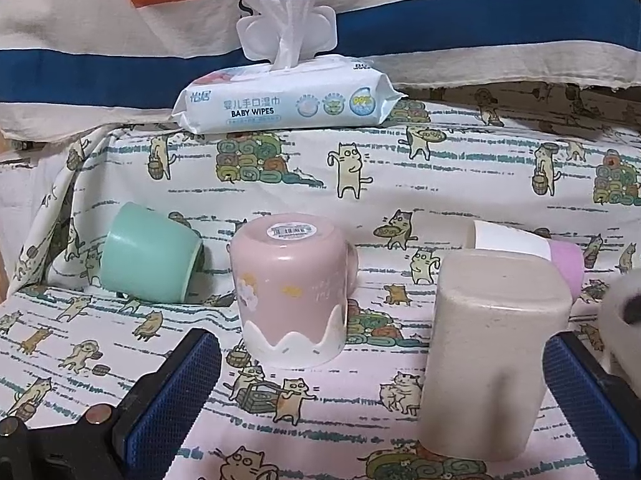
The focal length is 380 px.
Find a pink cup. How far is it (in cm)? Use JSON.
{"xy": [292, 262], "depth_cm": 23.1}
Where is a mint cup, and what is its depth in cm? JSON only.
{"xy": [150, 253], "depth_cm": 30.8}
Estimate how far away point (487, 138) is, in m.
0.360
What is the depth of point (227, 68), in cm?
38.2
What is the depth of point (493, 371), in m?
0.160
